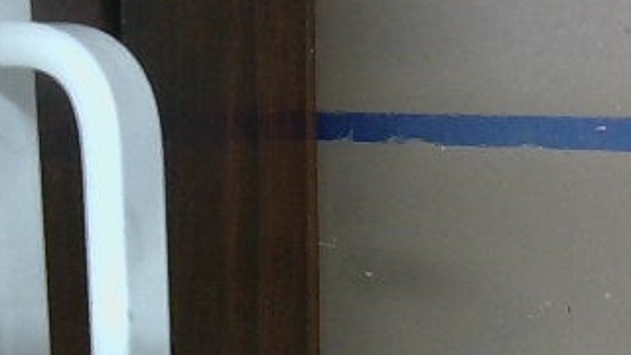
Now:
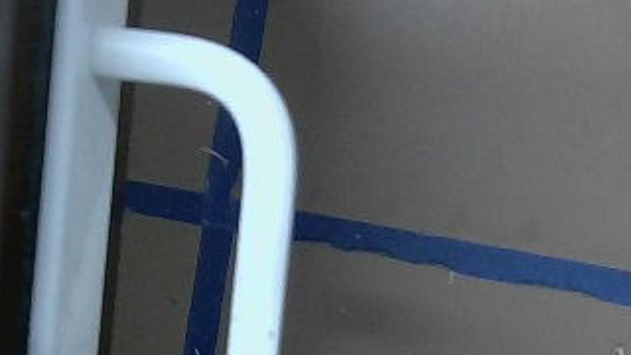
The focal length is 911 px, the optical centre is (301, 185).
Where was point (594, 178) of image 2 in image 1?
out of view
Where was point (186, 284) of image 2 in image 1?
out of view
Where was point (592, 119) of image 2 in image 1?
out of view
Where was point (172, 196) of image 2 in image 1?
out of view
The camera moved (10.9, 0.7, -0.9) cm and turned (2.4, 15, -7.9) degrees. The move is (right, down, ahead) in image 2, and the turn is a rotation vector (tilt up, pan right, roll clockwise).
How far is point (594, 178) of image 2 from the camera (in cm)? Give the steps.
Same point in image 1: out of view, so can't triangulate
Depth: about 25.8 cm
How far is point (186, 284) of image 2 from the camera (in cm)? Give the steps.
Same point in image 1: out of view, so can't triangulate
Depth: about 28.0 cm
